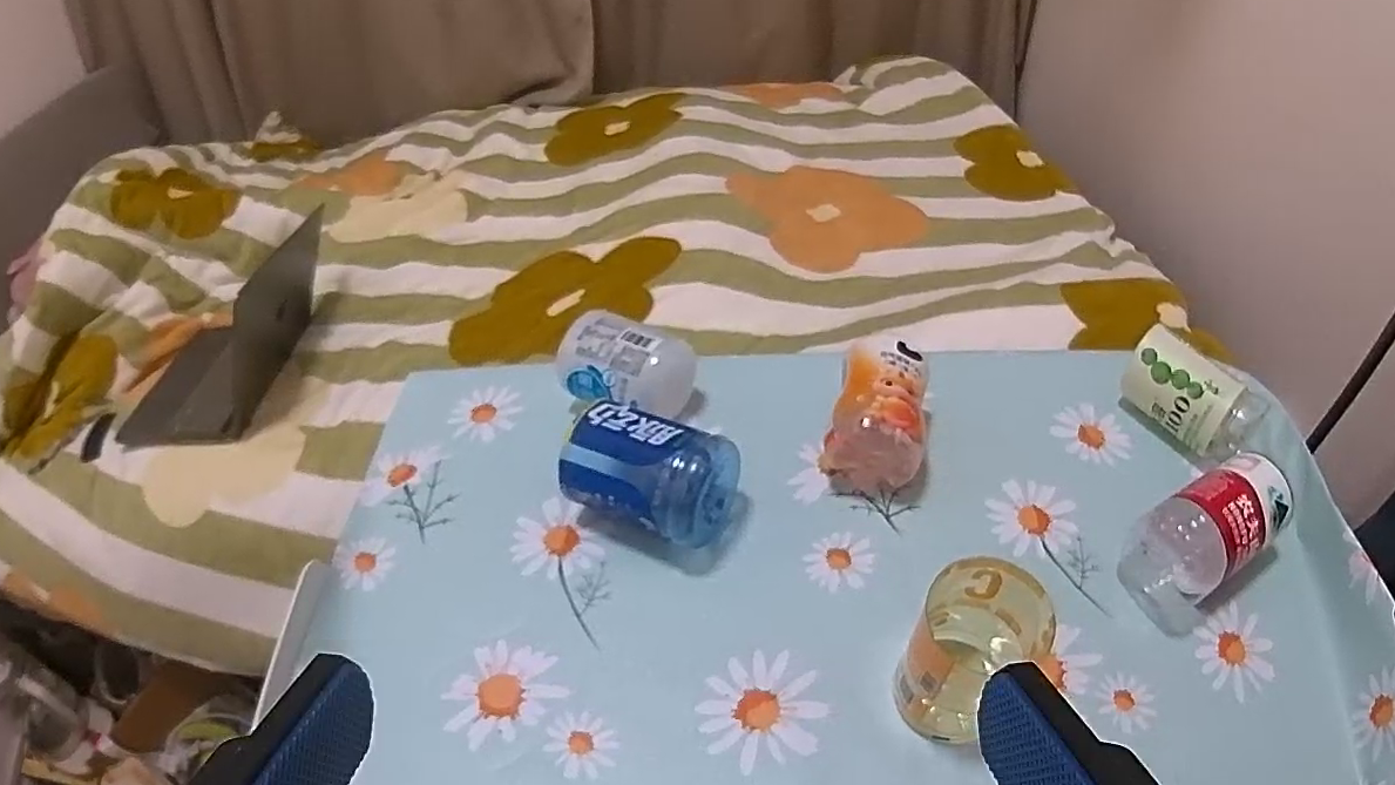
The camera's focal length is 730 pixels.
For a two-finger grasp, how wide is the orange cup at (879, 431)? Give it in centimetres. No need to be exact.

Approximately 6 centimetres.

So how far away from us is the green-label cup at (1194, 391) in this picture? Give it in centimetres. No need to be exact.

Roughly 40 centimetres.

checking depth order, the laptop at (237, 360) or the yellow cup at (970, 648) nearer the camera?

Closer: the yellow cup

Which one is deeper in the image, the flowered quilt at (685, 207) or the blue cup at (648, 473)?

My answer is the flowered quilt.

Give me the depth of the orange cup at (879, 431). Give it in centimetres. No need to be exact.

40 centimetres or so.

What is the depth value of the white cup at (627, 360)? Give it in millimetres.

Around 448 millimetres.

